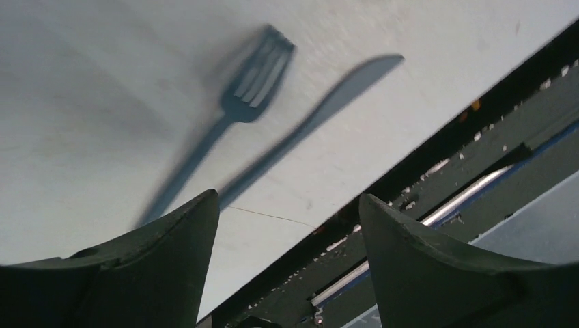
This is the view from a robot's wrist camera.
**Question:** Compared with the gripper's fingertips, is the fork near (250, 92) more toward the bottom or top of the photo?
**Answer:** Top.

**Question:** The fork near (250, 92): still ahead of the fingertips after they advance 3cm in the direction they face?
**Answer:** Yes.

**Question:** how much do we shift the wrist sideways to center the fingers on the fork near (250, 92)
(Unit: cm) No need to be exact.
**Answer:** left by 2

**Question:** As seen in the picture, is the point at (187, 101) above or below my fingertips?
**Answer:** Above.

